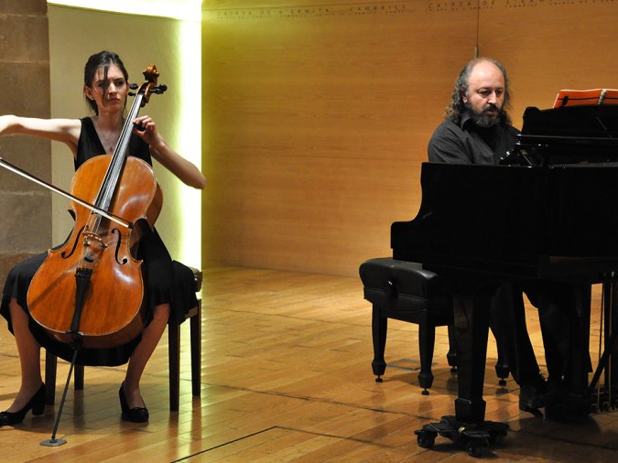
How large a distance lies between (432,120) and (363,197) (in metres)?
0.75

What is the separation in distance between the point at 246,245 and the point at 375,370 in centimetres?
383

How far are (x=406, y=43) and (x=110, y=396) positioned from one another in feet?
13.0

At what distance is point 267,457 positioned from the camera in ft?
11.0

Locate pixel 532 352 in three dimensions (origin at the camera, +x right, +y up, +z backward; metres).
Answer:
(0.82, -0.45, -3.97)

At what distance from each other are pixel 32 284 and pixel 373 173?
426 cm

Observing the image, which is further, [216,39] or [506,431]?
[216,39]

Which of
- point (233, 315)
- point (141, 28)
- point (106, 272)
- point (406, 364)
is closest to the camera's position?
point (106, 272)

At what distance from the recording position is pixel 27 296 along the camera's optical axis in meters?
3.57

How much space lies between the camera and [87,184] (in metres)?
3.55

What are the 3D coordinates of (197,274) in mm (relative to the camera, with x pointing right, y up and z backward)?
(-419, -163, -4034)

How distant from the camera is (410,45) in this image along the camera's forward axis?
7.28 metres

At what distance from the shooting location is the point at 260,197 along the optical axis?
8090 mm

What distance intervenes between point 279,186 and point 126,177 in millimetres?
4435

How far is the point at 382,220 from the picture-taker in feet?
24.5

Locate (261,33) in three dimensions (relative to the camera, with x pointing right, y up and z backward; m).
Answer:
(-0.35, 1.47, -7.96)

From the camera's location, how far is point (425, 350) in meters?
4.23

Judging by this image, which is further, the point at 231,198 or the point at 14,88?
the point at 231,198

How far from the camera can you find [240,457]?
3.36 metres

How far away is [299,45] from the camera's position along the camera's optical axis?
25.5 feet

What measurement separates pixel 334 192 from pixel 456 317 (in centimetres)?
443

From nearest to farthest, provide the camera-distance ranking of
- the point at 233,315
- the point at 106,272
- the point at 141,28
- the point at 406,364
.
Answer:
1. the point at 106,272
2. the point at 406,364
3. the point at 233,315
4. the point at 141,28

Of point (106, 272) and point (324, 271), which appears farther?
point (324, 271)
